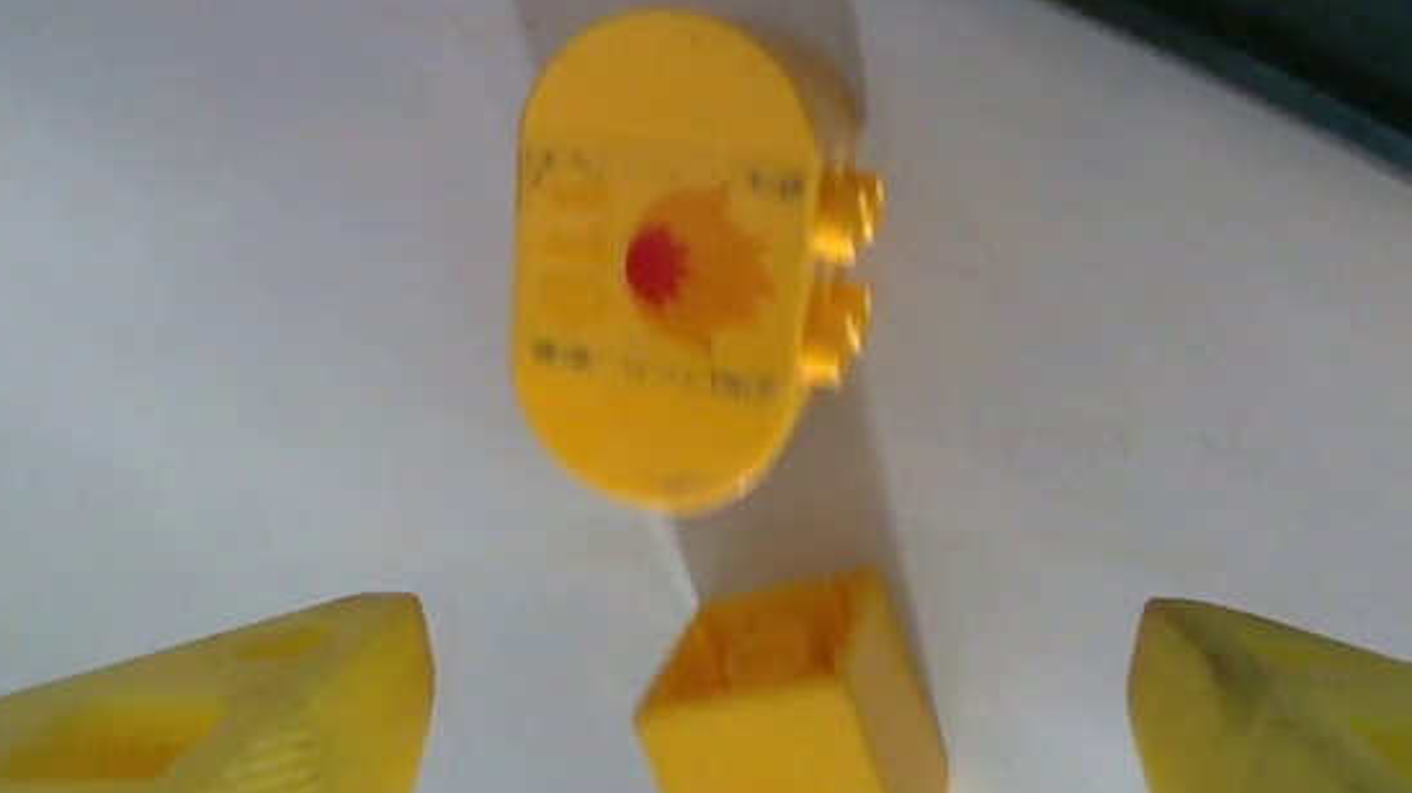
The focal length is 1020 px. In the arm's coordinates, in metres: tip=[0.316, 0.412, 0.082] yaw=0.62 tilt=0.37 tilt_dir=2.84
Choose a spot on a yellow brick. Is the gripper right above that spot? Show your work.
Yellow brick: pixel (787, 732)
Spot straight below the gripper: (875, 433)
Error right in the picture: about -0.007 m
Error up in the picture: about -0.032 m
Picture right, in the arm's axes = (cos(yaw), sin(yaw)) = (cos(0.62), sin(0.62)) = (0.814, 0.581)
Picture up, in the arm's axes = (-sin(yaw), cos(yaw)) = (-0.581, 0.814)
Move = error right * picture right + error up * picture up = -0.007 * (0.814, 0.581) + (-0.032) * (-0.581, 0.814) = (0.013, -0.030) m
Target = tip + move = (0.316, 0.412) + (0.013, -0.030) = (0.329, 0.382) m
Distance to move = sqrt(0.013^2 + (-0.030)^2) = 0.033 m
Lined up (within 0.02 m)? 0.033 >= 0.02, so no
